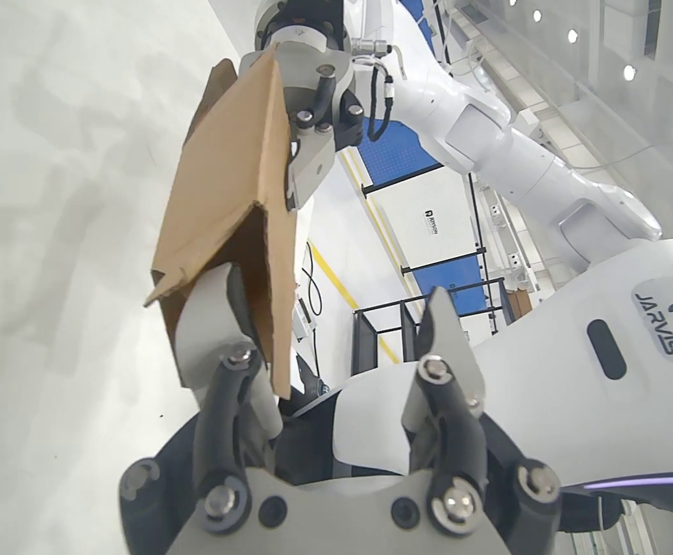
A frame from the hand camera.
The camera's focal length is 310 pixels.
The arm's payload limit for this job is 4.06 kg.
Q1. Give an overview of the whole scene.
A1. A gripper in the foreground reaches toward a brown cardboard box that another robot arm is also holding. A white robot body and arm fill the right side. Behind them are a pale floor with yellow lines, blue and white panels, and ceiling lights.

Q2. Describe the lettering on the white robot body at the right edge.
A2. Dark capital letters there read "JARVIS", with the end cut off by the photo's edge.

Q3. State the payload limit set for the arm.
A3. 4.06 kg

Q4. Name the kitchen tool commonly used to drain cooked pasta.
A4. A colander

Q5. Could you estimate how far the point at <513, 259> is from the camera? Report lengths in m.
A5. 4.416 metres

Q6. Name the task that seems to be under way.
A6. Handling a cardboard box with two grippers

